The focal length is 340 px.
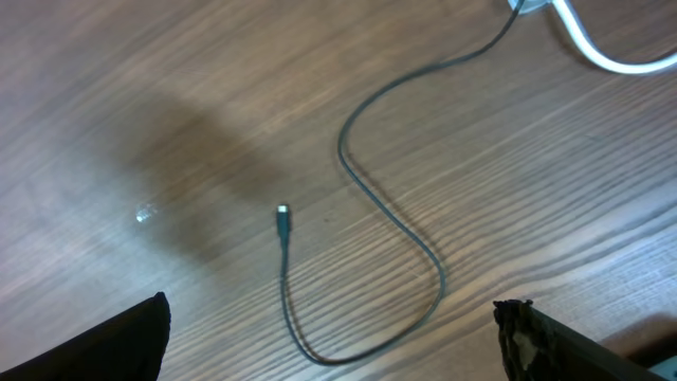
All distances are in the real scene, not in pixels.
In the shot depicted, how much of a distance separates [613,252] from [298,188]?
0.302 metres

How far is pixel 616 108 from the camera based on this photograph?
315mm

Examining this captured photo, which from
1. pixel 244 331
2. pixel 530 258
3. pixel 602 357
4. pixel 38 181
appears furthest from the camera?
pixel 38 181

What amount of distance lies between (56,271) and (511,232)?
0.481m

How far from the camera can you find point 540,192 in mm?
322

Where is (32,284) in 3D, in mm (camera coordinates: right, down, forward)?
(-338, 106, 379)

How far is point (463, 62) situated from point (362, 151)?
5.11 inches

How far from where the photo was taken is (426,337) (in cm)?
33.3

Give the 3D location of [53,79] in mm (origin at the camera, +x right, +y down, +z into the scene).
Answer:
(-313, -122, 377)

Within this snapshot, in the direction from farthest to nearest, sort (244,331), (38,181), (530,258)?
(38,181)
(244,331)
(530,258)

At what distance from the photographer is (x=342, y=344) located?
1.122 ft

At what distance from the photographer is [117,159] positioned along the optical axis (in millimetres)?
368

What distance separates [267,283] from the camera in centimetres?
35.0

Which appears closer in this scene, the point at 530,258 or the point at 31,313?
the point at 530,258

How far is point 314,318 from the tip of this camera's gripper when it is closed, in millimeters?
268

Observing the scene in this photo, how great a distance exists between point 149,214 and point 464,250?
1.069 feet

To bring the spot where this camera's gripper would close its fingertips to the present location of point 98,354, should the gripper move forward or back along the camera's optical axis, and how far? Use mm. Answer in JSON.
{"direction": "back", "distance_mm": 27}

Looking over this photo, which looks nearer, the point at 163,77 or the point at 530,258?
the point at 530,258

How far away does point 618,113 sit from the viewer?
315 millimetres

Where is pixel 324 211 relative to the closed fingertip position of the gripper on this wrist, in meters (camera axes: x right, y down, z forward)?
(-0.011, -0.013, 0.249)

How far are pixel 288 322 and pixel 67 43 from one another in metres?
0.387

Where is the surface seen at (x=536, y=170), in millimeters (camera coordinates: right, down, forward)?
(191, -18, 322)

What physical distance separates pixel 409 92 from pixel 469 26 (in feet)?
0.276

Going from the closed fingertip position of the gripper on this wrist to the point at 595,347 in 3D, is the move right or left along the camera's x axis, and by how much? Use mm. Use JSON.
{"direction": "right", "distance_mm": 51}

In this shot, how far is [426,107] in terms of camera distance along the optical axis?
33.4cm

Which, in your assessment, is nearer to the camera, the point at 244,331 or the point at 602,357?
the point at 602,357

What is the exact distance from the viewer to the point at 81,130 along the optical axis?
0.373m
